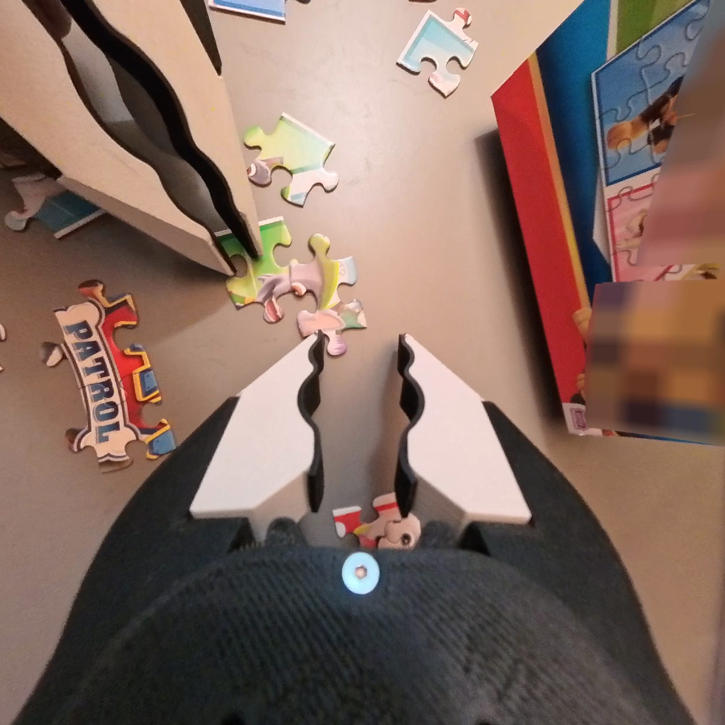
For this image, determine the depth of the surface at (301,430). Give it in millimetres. 81
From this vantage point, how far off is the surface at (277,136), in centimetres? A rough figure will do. 16
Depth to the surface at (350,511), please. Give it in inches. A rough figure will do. 6
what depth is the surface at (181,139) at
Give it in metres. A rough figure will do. 0.11
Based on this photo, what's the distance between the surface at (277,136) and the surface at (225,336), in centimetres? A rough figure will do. 11
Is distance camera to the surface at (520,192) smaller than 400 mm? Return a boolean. True
